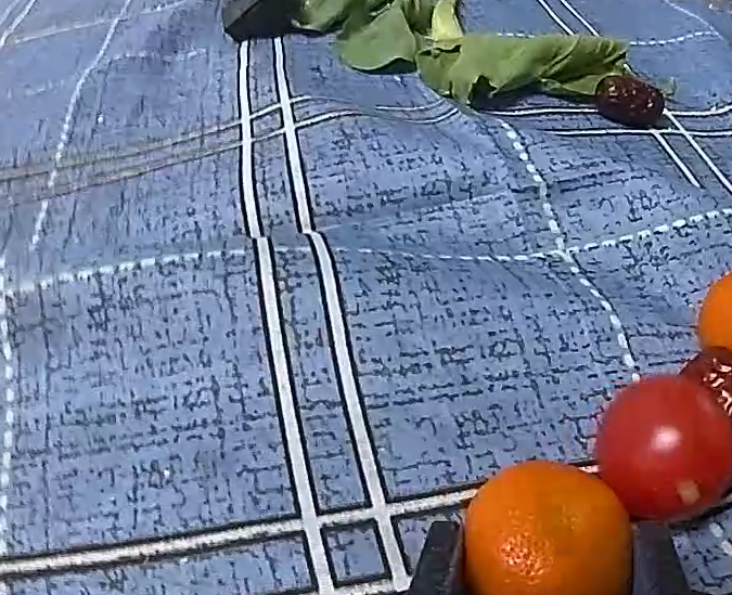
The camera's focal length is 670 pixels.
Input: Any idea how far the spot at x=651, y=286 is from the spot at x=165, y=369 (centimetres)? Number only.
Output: 13.4
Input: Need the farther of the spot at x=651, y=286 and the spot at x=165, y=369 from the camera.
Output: spot at x=651, y=286
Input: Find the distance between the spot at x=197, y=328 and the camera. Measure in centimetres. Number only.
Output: 16.0
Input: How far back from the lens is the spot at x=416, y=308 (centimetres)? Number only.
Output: 16.4
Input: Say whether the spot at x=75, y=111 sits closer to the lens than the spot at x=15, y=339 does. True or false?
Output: False.
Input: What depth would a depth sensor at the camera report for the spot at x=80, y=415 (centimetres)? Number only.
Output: 14.8
